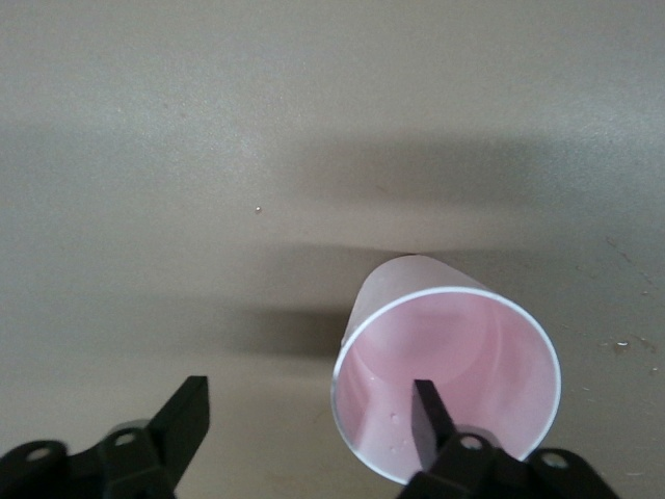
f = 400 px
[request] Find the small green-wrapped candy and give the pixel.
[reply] Not found
[request] Measure how far the cup near (448, 343) and the surface at (325, 210) are from each other. No need to be exact. Say it as you would aloud.
[reply] Ten centimetres
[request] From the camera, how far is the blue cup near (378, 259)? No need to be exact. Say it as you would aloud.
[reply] Not found
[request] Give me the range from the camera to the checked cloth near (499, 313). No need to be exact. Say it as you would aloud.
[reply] Checked cloth not found
